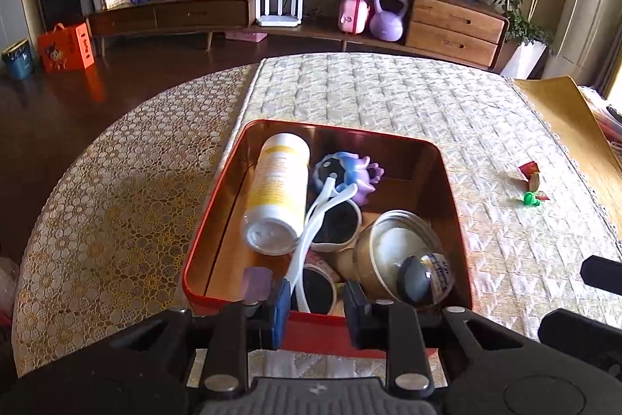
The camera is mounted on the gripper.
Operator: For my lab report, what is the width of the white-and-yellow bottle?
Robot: 1.7 in.
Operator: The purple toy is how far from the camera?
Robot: 10.3 in.
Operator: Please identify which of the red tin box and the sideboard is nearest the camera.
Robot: The red tin box.
